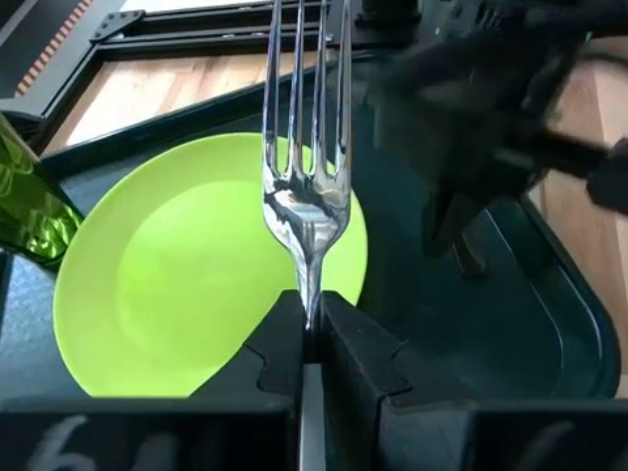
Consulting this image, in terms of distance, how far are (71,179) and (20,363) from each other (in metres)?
0.191

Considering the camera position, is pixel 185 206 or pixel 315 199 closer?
pixel 315 199

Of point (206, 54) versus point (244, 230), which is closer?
point (244, 230)

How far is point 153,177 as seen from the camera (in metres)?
0.374

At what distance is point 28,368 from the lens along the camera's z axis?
31.3cm

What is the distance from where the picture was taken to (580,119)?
13.95 inches

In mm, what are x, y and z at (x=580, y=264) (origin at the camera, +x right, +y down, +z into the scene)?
(172, 19, 290)

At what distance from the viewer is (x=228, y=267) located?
1.068ft

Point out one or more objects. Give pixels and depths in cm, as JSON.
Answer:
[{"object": "fork", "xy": [306, 212], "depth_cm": 10.8}]

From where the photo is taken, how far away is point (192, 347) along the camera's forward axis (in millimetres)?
293

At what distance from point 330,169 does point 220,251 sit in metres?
0.236

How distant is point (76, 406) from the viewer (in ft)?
0.107

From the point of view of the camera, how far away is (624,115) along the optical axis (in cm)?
34.9

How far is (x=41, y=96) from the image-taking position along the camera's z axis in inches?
19.02

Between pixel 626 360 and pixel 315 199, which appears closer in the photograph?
pixel 315 199

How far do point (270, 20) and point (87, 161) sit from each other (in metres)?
0.265

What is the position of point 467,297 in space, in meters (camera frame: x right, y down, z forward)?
(0.100, 0.041, 0.288)

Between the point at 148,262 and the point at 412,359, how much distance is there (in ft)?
1.015
